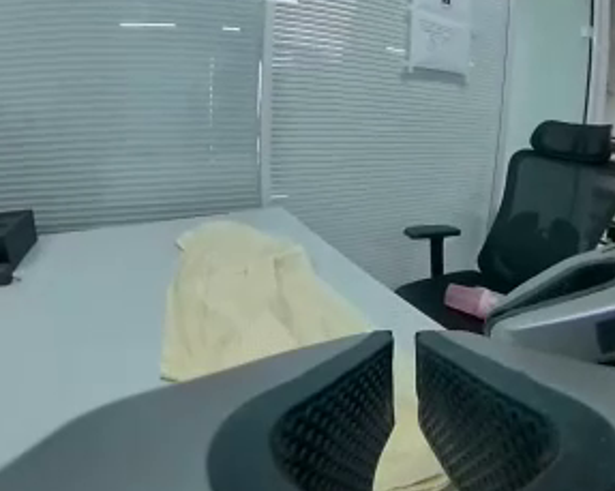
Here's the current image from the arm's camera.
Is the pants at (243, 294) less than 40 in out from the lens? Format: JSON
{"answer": true}
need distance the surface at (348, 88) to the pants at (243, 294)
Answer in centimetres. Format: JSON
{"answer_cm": 81}
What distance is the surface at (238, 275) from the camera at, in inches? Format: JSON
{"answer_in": 24}
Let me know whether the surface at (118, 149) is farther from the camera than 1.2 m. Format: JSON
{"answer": false}
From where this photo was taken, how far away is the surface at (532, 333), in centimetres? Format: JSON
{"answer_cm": 14}
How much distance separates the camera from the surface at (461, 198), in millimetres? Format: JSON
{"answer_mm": 1332}
